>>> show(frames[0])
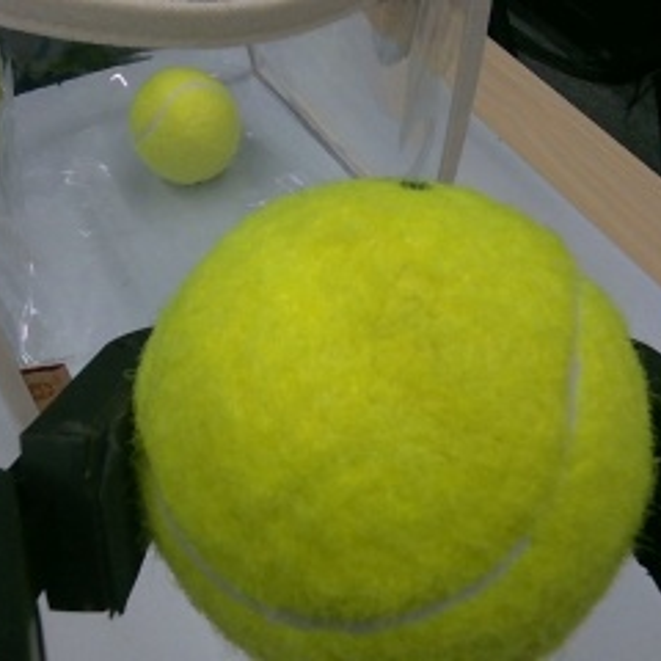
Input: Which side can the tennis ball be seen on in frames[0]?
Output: left
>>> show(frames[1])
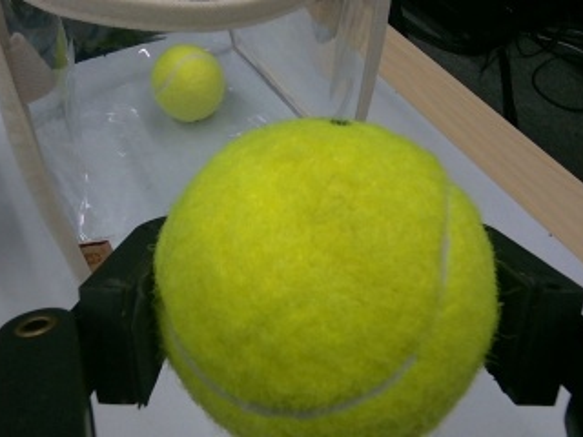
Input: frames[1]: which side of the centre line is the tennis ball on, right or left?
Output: left
